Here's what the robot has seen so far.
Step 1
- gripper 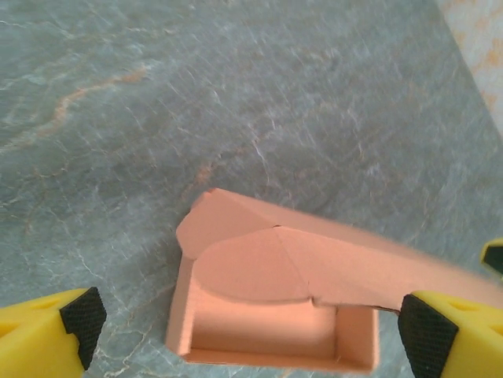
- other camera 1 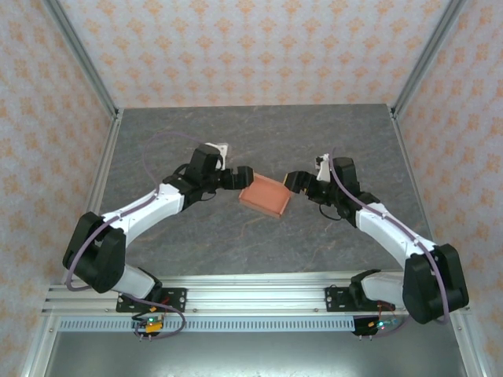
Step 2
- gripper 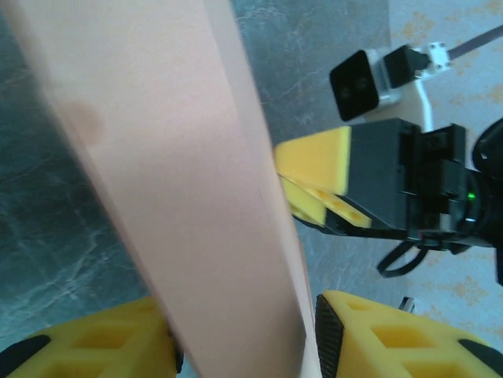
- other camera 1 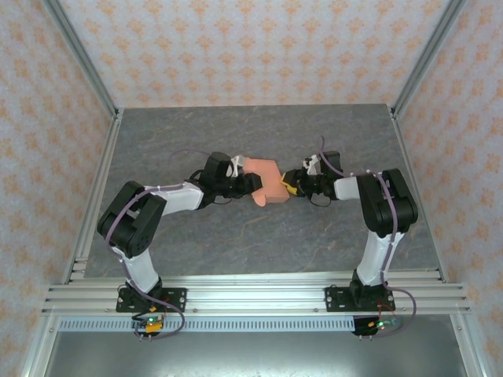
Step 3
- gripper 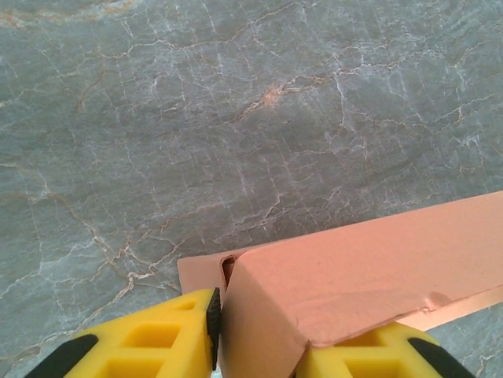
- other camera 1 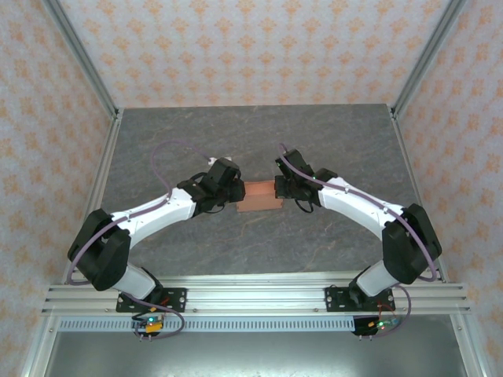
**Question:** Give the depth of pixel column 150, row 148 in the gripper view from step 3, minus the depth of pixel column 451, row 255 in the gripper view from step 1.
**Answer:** -18.3cm.

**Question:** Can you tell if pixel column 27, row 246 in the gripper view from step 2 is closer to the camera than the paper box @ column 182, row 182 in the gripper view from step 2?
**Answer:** No.

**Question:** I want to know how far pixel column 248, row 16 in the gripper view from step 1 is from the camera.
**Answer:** 33.8cm.

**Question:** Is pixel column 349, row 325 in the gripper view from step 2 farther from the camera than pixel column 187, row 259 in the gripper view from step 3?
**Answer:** No.

